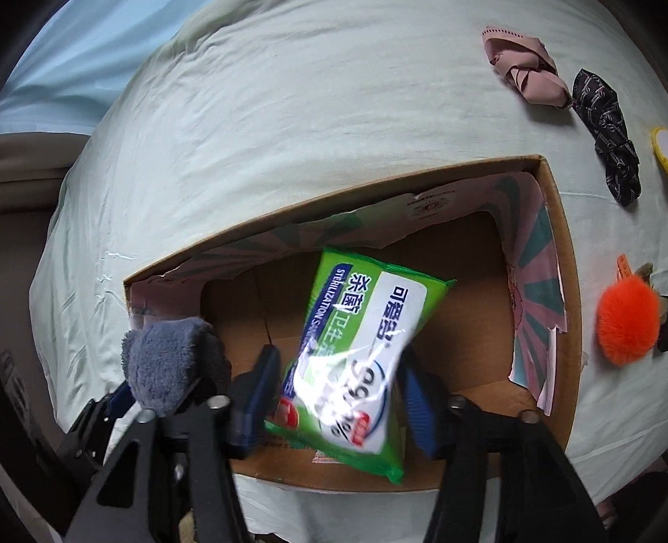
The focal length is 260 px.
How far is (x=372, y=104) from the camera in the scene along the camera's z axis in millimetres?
193

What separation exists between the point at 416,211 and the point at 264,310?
0.162 m

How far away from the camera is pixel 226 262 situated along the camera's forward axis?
184 millimetres

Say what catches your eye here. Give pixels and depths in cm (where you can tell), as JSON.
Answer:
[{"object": "light blue cloth", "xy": [61, 74]}, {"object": "pale mint sheet", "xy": [293, 104], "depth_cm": 21.8}]

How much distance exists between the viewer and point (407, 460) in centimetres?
12.5

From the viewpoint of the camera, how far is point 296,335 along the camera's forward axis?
223 millimetres

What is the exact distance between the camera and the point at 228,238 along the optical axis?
136 millimetres

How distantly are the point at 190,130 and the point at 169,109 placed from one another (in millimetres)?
103

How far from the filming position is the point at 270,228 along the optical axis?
0.129 metres

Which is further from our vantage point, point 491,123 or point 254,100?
point 254,100

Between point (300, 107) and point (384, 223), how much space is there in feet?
0.542

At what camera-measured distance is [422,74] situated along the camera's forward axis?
6.88 inches

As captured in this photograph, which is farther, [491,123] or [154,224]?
[154,224]

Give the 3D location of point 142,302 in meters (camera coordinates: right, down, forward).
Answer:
(-0.177, 0.026, 0.190)

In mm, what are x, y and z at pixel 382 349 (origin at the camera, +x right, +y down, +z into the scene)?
(20, 32, 103)

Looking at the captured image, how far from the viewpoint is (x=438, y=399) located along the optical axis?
77 mm

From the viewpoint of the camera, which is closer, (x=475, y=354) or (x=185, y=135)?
(x=475, y=354)

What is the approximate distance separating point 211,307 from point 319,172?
0.175 meters
